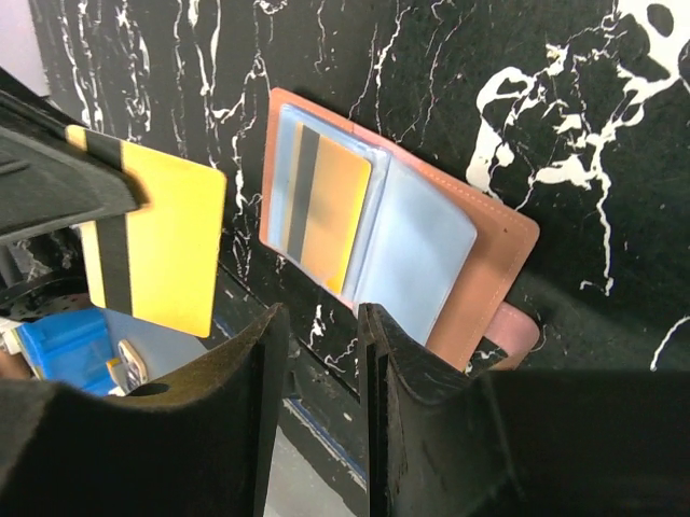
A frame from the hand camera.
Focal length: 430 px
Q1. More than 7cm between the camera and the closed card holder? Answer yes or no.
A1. I can't find the closed card holder in this picture.

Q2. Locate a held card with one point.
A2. [163, 253]

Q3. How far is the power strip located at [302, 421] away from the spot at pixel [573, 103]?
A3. I can't answer that: there isn't a power strip in the photo.

